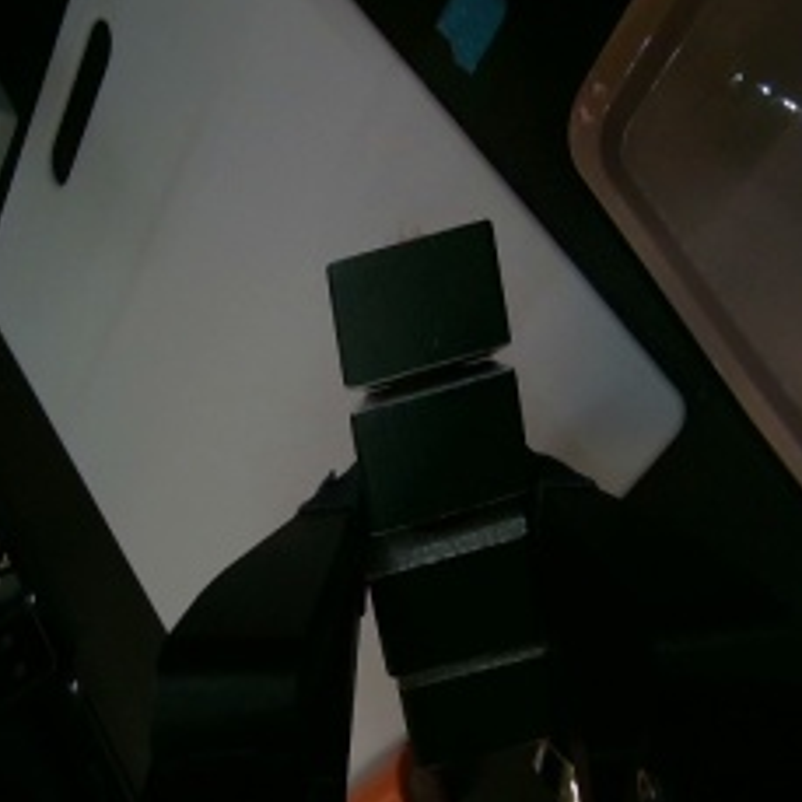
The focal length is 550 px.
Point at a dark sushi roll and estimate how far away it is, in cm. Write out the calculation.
Pixel: (425, 309)
Edge pixels: (337, 328), (499, 284)
Span in pixels = sqrt((499 - 337)^2 + (328 - 284)^2) = 168 px
Physical span ≈ 3.2 cm
Depth = focal length * physical span / span in pixels = 550 * 3.2 / 168 = 10.5 cm
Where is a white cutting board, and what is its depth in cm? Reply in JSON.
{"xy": [211, 285], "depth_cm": 30.2}
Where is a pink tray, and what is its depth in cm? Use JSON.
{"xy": [754, 180], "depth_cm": 19.3}
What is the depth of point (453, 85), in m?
0.238
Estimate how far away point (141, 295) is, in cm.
32.6
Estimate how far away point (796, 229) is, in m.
0.188
